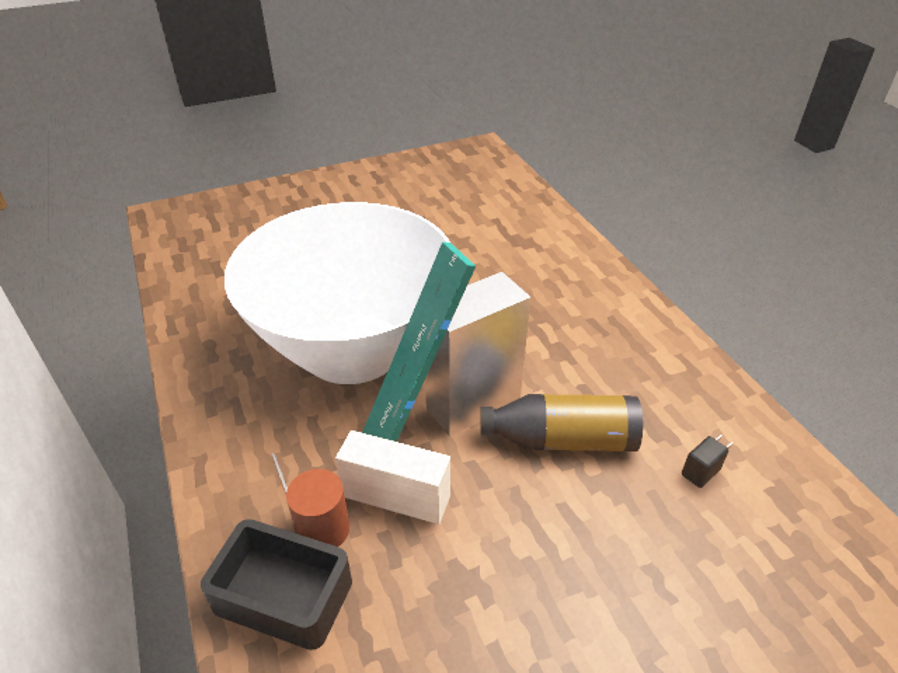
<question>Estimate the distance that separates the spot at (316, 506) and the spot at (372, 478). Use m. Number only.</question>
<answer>0.063</answer>
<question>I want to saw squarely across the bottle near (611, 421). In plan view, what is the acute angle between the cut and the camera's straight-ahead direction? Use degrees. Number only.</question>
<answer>1</answer>
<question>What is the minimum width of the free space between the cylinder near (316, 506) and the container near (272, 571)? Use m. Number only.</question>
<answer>0.008</answer>
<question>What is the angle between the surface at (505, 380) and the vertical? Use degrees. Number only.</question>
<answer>0</answer>
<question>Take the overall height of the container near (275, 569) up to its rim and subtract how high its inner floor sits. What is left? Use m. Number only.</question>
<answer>0.035</answer>
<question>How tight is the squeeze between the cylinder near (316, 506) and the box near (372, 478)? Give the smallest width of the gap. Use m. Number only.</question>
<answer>0.014</answer>
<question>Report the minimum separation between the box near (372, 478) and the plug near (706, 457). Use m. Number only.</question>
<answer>0.239</answer>
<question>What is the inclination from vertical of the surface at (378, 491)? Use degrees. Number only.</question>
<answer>0</answer>
